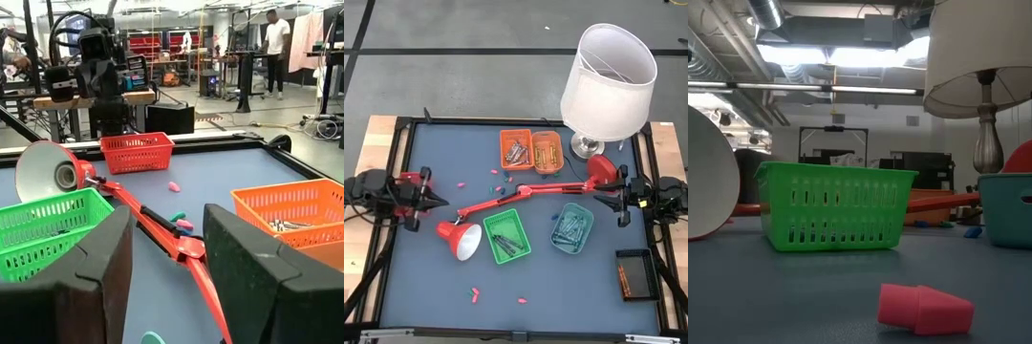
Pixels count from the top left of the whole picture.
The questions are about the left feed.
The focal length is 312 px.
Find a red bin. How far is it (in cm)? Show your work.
Pixel: (137, 152)
Endpoints: (104, 155), (172, 149)
Apparent size = √((172 − 104)² + (155 − 149)²) = 68 px
True size ≈ 14.4 cm
Depth = focal length × true size / apparent size = 312 × 14.4 / 68 = 66.1 cm
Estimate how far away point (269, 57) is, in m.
4.498
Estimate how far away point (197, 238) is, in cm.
37.1
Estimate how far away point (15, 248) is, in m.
0.317
